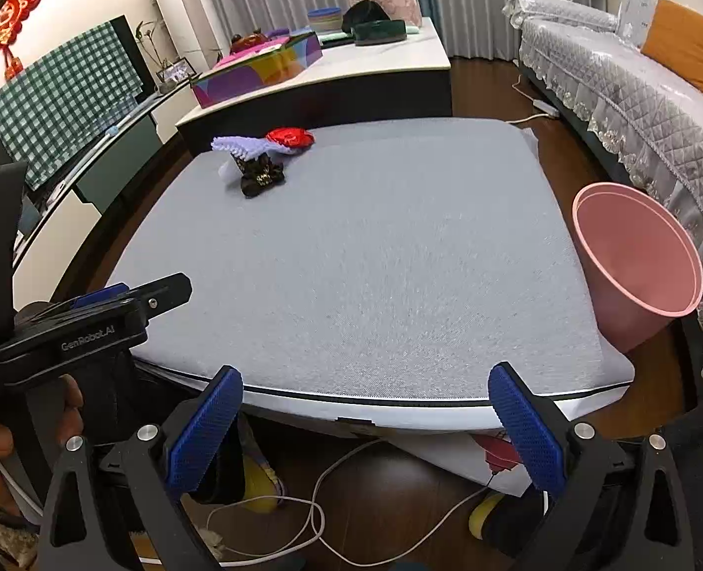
Would you say pixel (220, 115) or pixel (280, 246) is farther from the camera?
A: pixel (220, 115) B: pixel (280, 246)
A

From the camera's point of view, is pixel (559, 140) more than 20 inches away?
A: No B: Yes
B

Distance from camera: which is greater, pixel (592, 150) or pixel (320, 464)?
A: pixel (320, 464) B: pixel (592, 150)
B

How far apart, point to point, are pixel (320, 464) and pixel (559, 140)?
A: 15 inches B: 28 inches C: 50 inches
C

